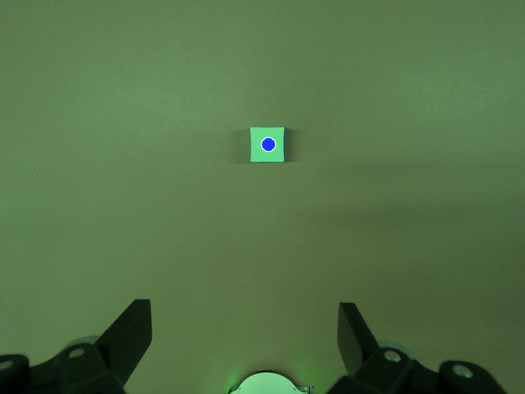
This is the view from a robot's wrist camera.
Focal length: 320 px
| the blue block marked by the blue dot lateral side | Right. |
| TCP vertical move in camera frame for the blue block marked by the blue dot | Up. |
